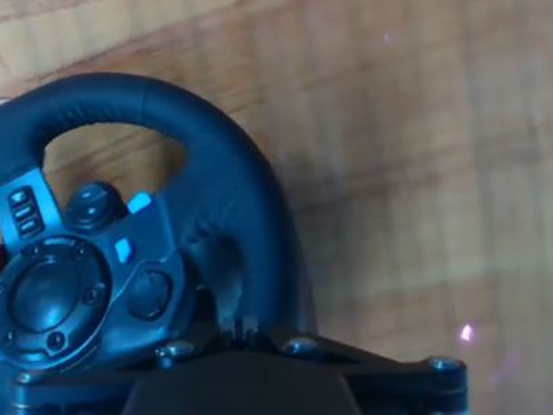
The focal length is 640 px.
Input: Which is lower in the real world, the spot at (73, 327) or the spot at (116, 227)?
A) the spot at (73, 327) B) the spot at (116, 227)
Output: B)
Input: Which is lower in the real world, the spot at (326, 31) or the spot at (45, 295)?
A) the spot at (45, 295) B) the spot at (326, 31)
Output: B)
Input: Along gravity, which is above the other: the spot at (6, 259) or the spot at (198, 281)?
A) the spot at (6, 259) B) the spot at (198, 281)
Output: B)
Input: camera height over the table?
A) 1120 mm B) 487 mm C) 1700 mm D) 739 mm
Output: B)
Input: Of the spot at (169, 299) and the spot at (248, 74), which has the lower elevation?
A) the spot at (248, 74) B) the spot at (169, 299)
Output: A)
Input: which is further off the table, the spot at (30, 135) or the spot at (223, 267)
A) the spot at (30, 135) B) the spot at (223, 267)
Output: B)
